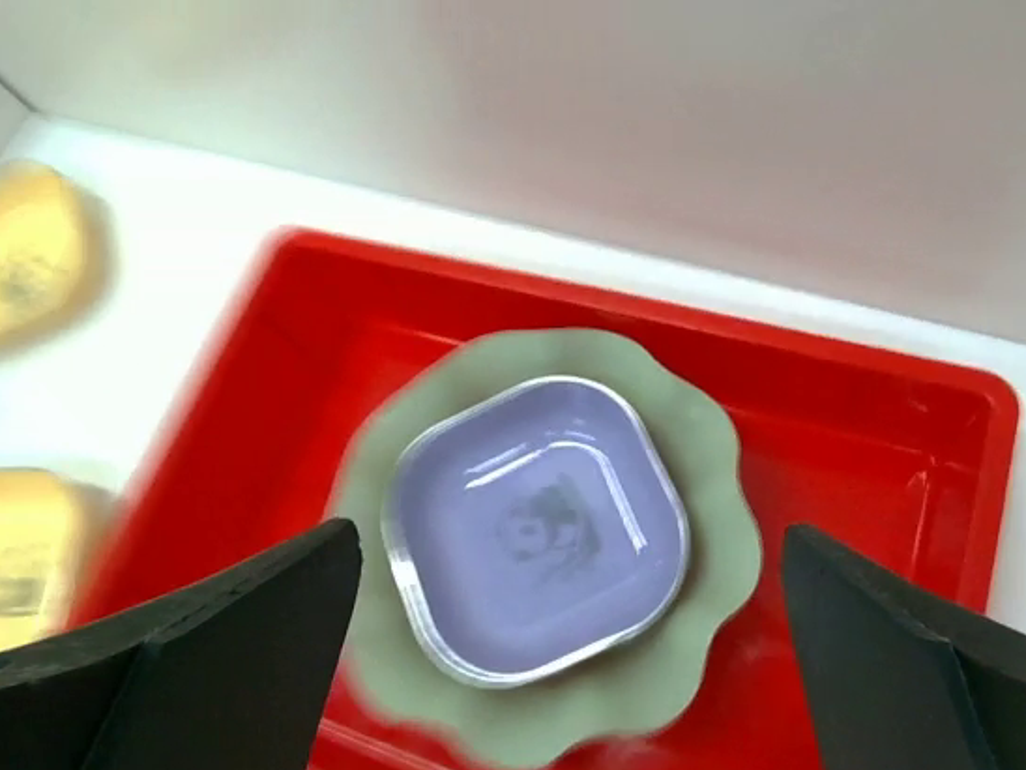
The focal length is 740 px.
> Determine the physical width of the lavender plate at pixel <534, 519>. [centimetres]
The lavender plate at pixel <534, 519> is approximately 14.9 centimetres in width.
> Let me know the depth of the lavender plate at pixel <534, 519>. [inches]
The camera is separated from the lavender plate at pixel <534, 519> by 16.0 inches.
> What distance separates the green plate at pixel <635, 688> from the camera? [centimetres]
The z-distance from the camera to the green plate at pixel <635, 688> is 35.0 centimetres.
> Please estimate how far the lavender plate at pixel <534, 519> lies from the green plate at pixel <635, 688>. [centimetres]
Going straight from the lavender plate at pixel <534, 519> to the green plate at pixel <635, 688> covers 10.8 centimetres.
